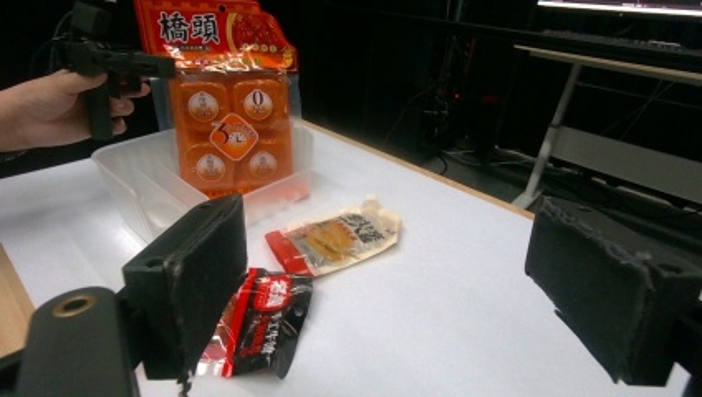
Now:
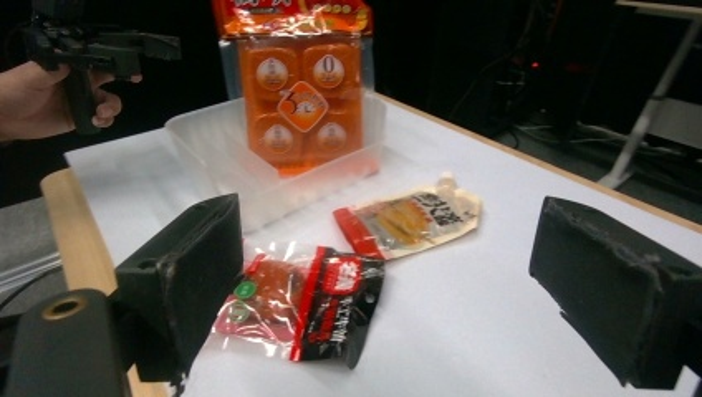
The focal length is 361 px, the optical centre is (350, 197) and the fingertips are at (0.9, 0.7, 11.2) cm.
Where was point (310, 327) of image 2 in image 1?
[242, 343]
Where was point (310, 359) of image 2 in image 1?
[241, 373]
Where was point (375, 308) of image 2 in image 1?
[303, 321]
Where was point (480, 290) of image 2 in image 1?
[400, 298]
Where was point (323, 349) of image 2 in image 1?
[254, 362]
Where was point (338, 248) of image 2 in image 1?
[269, 269]
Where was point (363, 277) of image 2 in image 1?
[292, 293]
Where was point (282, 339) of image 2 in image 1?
[214, 358]
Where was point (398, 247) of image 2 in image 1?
[325, 264]
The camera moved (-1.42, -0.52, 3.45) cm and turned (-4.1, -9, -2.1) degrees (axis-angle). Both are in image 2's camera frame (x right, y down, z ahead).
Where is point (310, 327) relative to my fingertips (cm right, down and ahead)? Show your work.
In image 1: (242, 343)
Lens distortion: small
Corrected for the turn = (242, 343) rotated by (4.1, 9, 2.1) degrees = (299, 307)
Disparity in y = 307 - 327 = -20 px
Pixels from centre = 307 - 197 = 110 px
Depth = (focal length * move down - pixels from centre * move ahead) / disparity = (361 * (-0.52) - 110 * 3.45) / (-20) = (-187.72 - 379.5) / (-20) = -567.22 / (-20) = 28.4 cm
Right of the camera = (x - centre x) * depth / focal length = (310 - 350) * 28.4 / 361 = -3.1 cm
Down from the camera = (y - centre y) * depth / focal length = (327 - 197) * 28.4 / 361 = 10.2 cm
From the fingertips = (right, down, depth) - fingertips = (-3.1, 10.2, 28.4) - (0.9, 0.7, 11.2) = (-4.0, 9.5, 17.2) cm
Between the fingers? no
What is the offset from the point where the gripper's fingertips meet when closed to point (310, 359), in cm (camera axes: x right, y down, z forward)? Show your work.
In image 1: (241, 373)
Lens distortion: small
Corrected for the turn = (241, 373) rotated by (4.1, 9, 2.1) degrees = (297, 334)
Disparity in y = 334 - 359 = -25 px
Pixels from centre = 334 - 197 = 137 px
Depth = (focal length * move down - pixels from centre * move ahead) / disparity = (361 * (-0.52) - 137 * 3.45) / (-25) = (-187.72 - 472.65) / (-25) = -660.37 / (-25) = 26.4 cm
Right of the camera = (x - centre x) * depth / focal length = (310 - 350) * 26.4 / 361 = -2.9 cm
Down from the camera = (y - centre y) * depth / focal length = (359 - 197) * 26.4 / 361 = 11.8 cm
From the fingertips = (right, down, depth) - fingertips = (-2.9, 11.8, 26.4) - (0.9, 0.7, 11.2) = (-3.8, 11.1, 15.2) cm
Between the fingers? no
